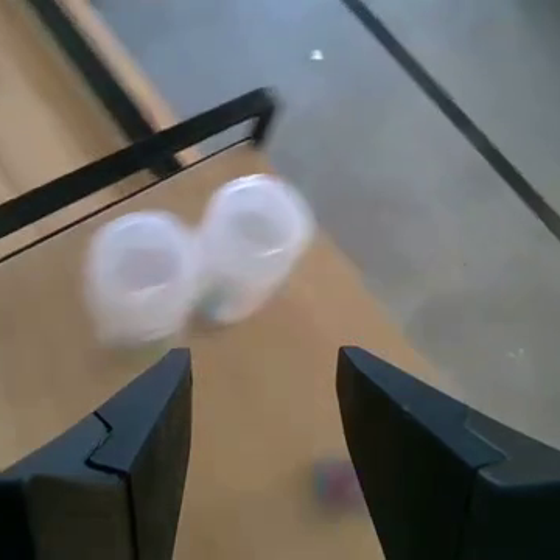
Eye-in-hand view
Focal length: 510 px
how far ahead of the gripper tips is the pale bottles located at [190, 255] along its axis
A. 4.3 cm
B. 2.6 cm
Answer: A
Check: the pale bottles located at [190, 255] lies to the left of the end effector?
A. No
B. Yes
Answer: B
